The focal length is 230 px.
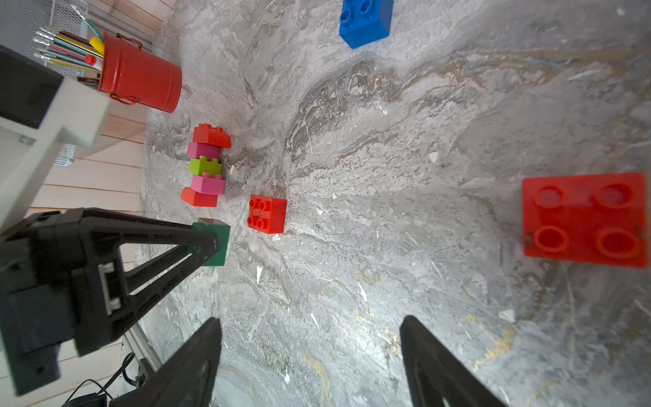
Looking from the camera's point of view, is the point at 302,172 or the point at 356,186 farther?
the point at 302,172

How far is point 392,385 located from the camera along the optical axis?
0.151 meters

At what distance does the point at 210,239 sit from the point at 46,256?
0.274 ft

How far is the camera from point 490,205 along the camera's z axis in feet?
0.402

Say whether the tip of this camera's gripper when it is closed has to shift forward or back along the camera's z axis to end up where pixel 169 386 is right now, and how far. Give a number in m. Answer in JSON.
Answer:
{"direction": "back", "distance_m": 0.033}

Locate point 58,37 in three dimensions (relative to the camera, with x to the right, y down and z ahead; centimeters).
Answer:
(-40.5, -24.3, 36.1)

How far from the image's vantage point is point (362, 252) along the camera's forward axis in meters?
0.171

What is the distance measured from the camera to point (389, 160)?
16.1 centimetres

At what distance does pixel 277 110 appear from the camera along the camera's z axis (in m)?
0.249

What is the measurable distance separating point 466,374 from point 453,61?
15.1cm

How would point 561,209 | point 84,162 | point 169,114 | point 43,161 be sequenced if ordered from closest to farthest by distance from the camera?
1. point 561,209
2. point 43,161
3. point 169,114
4. point 84,162

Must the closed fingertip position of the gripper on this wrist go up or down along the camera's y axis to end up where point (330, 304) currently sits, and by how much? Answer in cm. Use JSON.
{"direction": "down", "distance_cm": 2.9}

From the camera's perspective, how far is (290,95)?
0.773 feet

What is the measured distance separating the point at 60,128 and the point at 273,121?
6.58 inches

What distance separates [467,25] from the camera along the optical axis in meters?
0.134

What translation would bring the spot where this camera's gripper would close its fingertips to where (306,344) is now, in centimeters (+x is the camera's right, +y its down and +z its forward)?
(-0.6, 6.9, 10.7)

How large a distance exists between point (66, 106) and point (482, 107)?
8.86 inches

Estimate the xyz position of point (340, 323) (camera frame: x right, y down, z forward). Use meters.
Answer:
(0.022, 0.091, 0.181)

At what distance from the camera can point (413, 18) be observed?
0.156m

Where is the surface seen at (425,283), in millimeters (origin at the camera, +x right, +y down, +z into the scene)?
(70, 48, 142)

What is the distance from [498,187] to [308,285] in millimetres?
154

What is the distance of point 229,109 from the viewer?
0.323 meters

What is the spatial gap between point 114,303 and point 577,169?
23.9 centimetres

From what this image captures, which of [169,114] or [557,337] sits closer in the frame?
[557,337]

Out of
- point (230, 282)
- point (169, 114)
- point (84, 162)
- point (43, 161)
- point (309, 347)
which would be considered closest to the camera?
point (43, 161)

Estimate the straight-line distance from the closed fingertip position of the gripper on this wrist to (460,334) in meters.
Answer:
0.092

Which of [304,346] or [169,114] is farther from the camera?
[169,114]
